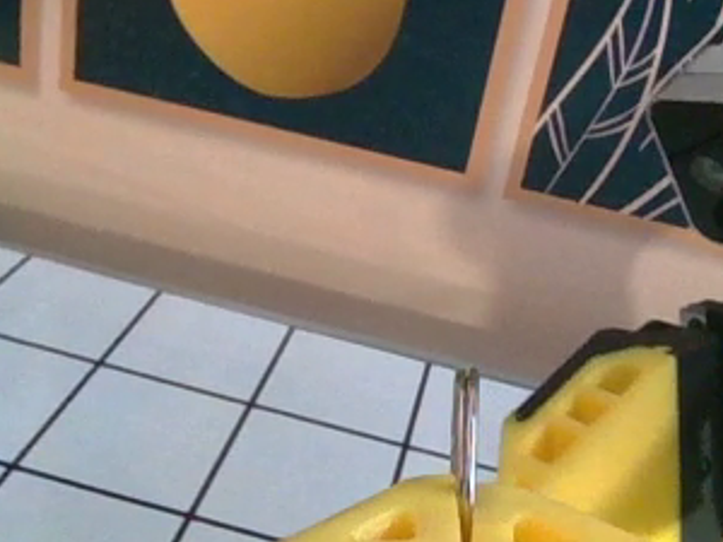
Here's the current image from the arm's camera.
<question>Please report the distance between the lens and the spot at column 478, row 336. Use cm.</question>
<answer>76.3</answer>
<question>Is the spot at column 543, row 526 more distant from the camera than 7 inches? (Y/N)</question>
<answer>N</answer>
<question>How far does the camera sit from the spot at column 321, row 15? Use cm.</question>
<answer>67.4</answer>
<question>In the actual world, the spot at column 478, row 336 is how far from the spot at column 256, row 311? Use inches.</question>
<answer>7.0</answer>
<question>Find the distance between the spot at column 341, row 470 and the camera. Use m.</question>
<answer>0.575</answer>
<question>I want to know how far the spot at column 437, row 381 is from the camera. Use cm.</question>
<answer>66.7</answer>
